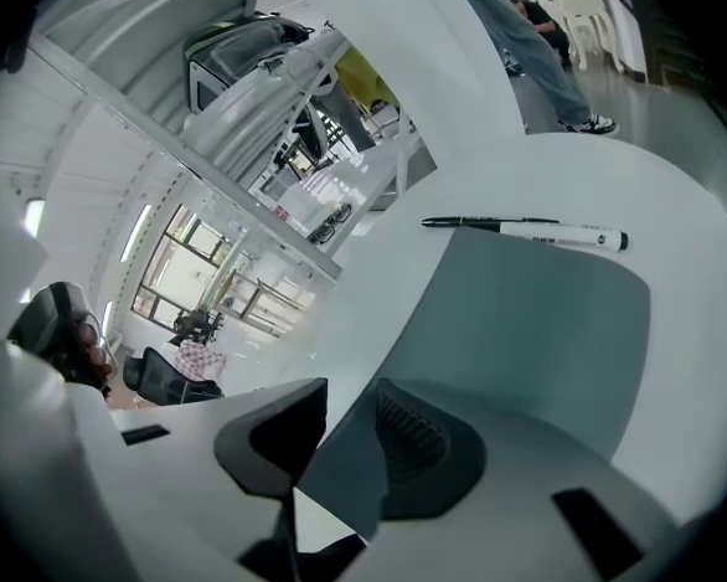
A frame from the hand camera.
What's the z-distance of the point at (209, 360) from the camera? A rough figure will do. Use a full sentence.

The point at (209, 360) appears at a camera distance of 205 centimeters.

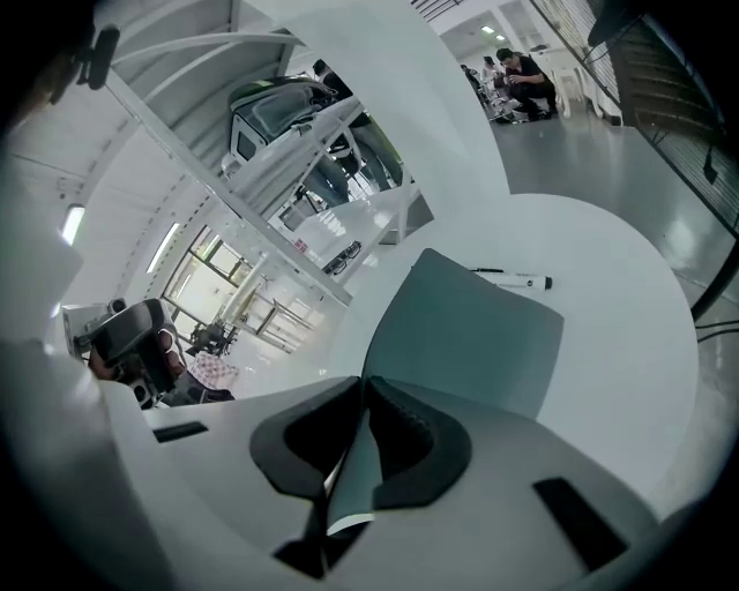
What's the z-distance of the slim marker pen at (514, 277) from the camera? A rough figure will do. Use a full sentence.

The slim marker pen at (514, 277) appears at a camera distance of 17 centimeters.

